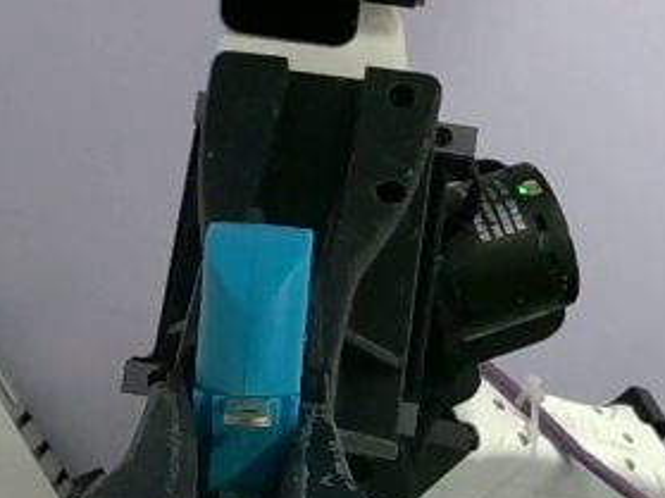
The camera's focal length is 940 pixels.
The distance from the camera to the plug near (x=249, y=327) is 13 cm.
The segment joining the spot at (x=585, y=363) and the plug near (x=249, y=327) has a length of 71 cm.
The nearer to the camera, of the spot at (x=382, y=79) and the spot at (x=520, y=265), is the spot at (x=382, y=79).
